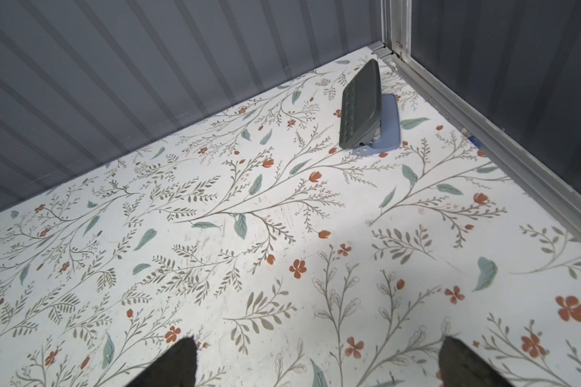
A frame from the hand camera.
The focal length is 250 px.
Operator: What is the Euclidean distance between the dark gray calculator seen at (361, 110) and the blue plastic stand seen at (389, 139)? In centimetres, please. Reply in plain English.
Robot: About 4.6 centimeters.
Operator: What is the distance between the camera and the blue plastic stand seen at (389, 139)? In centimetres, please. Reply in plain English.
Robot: Roughly 29.9 centimeters.
